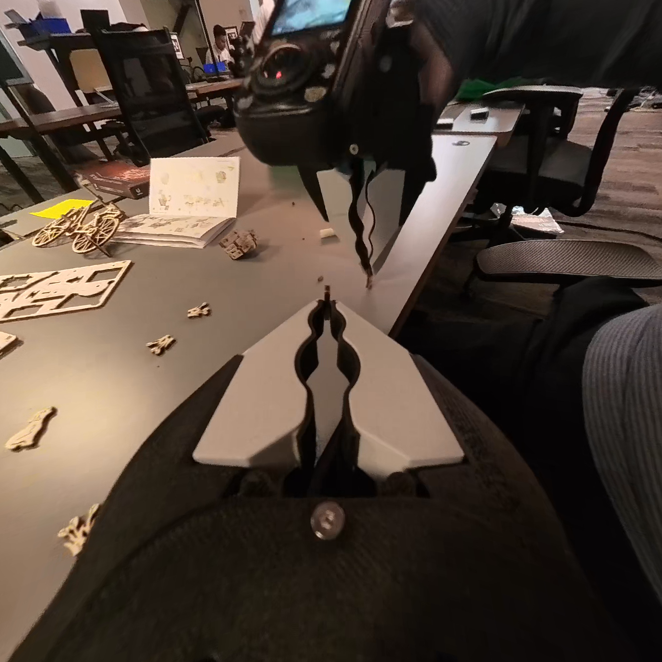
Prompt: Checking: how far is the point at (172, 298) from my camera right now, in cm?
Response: 29.2 cm

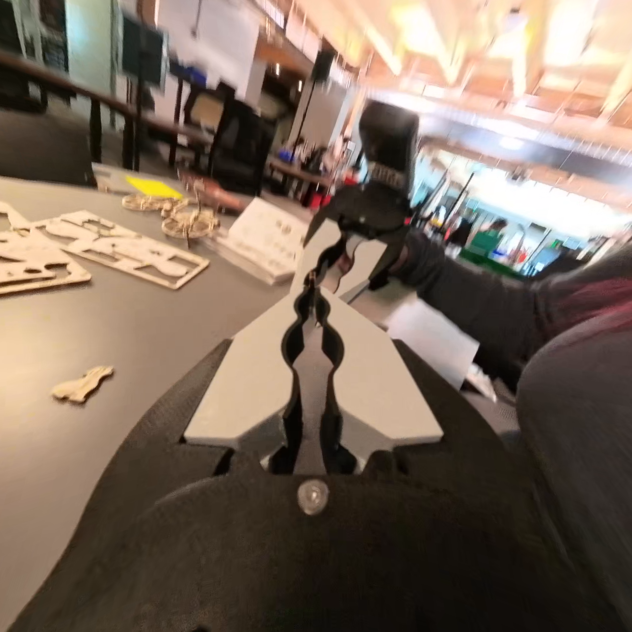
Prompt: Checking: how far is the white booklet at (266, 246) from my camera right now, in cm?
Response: 47.7 cm

